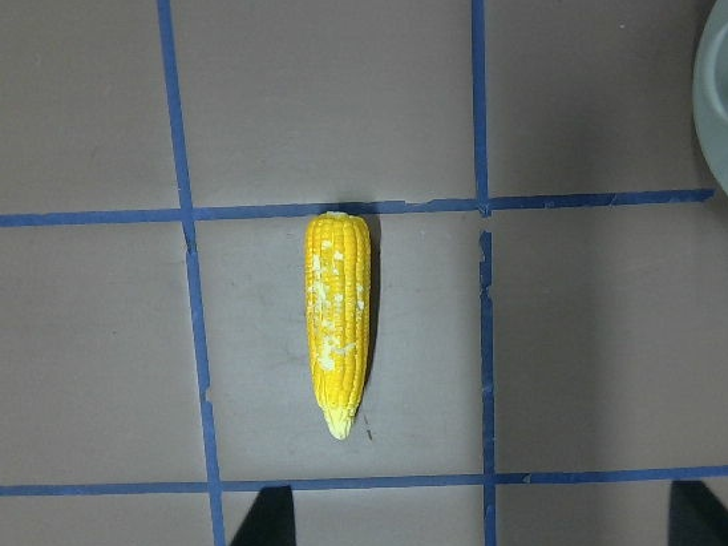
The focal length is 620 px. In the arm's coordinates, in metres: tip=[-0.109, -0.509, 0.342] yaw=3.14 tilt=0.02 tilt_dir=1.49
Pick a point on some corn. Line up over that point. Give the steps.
Corn: at (338, 235)
Spot straight below the gripper: (447, 291)
Offset right in the image ≈ -0.080 m
Offset up in the image ≈ 0.051 m
Image right, in the arm's axes = (cos(yaw), sin(yaw)) = (cos(3.14), sin(3.14)) = (-1.000, 0.002)
Image up, in the arm's axes = (-sin(yaw), cos(yaw)) = (-0.002, -1.000)
Move = offset right × image right + offset up × image up = -0.080 × (-1.000, 0.002) + 0.051 × (-0.002, -1.000) = (0.080, -0.051) m
New position = tip + move = (-0.109, -0.509) + (0.080, -0.051) = (-0.029, -0.560) m
Length of the move = √(0.080² + (-0.051)²) = 0.095 m
Lined up to begin with (within 0.02 m)? 0.095 ≥ 0.02, so no
